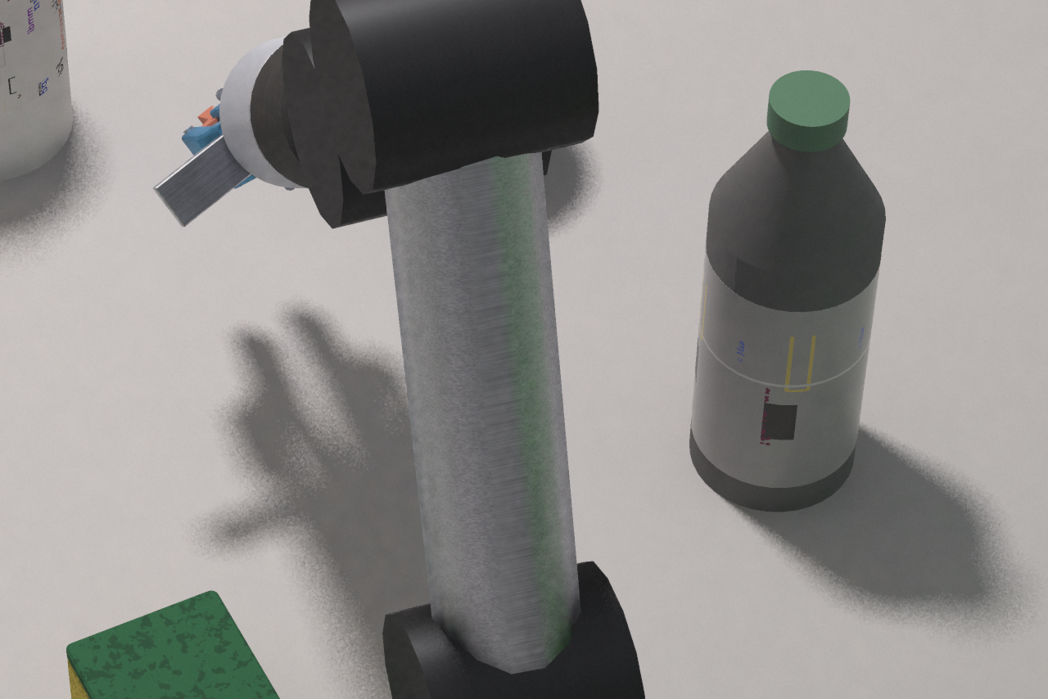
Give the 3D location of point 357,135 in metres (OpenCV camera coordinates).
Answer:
(-0.051, -0.066, 1.189)

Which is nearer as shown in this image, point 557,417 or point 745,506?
point 557,417

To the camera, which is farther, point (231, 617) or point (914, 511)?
point (914, 511)

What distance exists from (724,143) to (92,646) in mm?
403

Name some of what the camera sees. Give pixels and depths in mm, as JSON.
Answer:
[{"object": "bottle", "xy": [787, 306], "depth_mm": 1455}]

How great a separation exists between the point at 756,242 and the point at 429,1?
0.984 feet

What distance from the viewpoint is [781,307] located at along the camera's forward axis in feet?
4.778

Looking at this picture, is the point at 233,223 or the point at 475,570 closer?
the point at 475,570

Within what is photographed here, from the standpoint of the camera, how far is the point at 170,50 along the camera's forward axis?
1717 mm

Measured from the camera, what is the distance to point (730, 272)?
1.458 metres

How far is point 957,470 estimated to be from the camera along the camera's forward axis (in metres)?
1.561

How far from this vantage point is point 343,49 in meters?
1.179

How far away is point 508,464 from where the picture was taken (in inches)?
49.33

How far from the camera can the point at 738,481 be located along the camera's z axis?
1536mm

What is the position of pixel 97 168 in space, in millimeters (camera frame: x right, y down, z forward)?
(-185, -78, 1666)

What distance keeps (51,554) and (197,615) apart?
0.316 feet

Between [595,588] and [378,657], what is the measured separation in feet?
0.646

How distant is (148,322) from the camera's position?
160.6 centimetres
